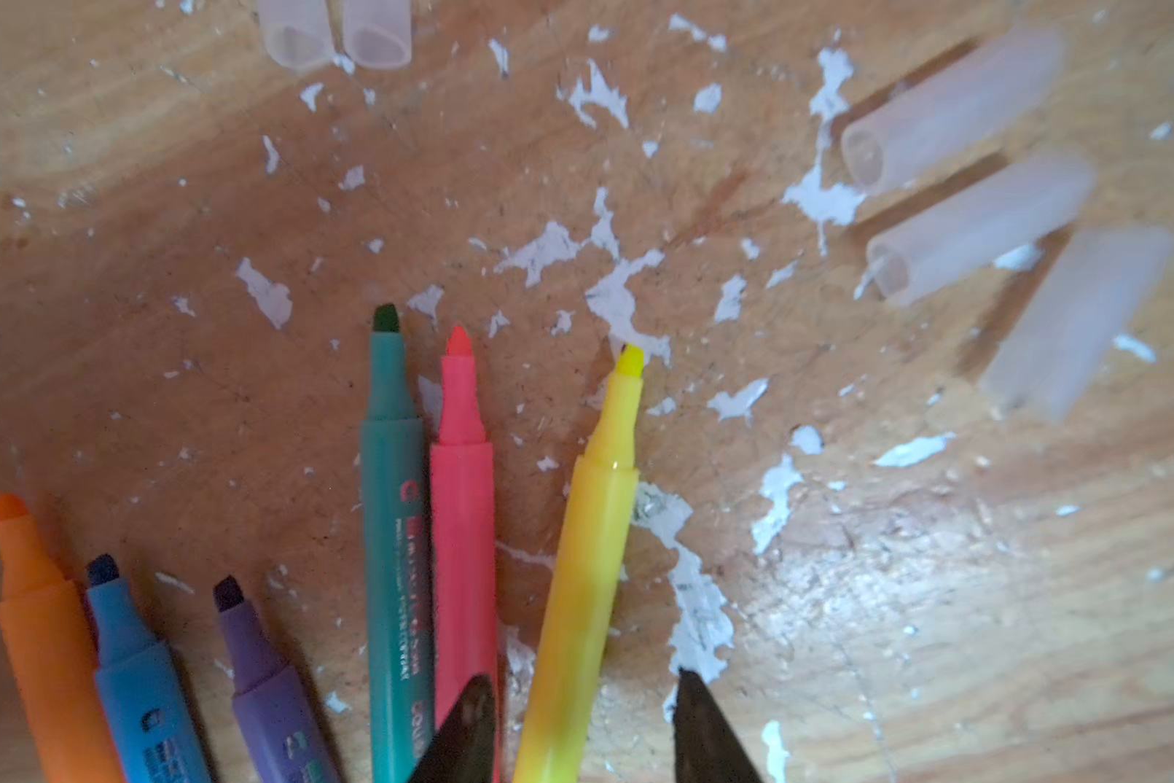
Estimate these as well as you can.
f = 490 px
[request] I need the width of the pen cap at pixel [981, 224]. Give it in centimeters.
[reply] 1.5 cm
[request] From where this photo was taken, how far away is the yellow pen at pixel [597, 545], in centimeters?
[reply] 11.2 cm
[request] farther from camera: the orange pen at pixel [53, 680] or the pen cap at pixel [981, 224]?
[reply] the orange pen
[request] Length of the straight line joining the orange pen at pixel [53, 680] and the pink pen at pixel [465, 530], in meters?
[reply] 0.123 m
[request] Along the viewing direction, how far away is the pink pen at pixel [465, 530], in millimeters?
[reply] 116 mm
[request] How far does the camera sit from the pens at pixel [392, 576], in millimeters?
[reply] 118 mm
